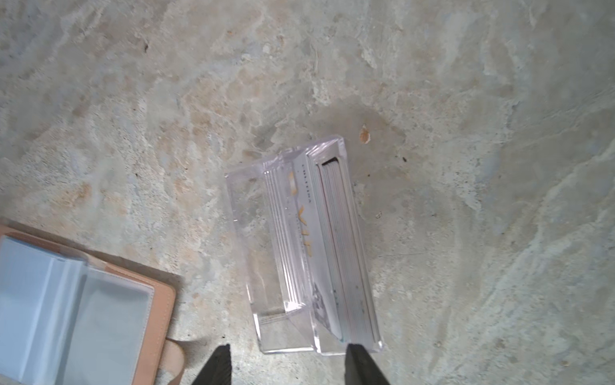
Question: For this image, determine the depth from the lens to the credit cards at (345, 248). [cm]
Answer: 13.1 cm

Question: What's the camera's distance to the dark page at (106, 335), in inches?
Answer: 7.9 in

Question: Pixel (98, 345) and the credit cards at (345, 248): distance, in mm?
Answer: 218 mm

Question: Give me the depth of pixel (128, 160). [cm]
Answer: 20.6 cm

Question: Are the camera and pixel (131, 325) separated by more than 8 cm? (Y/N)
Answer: Y

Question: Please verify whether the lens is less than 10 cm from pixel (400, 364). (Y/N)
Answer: N

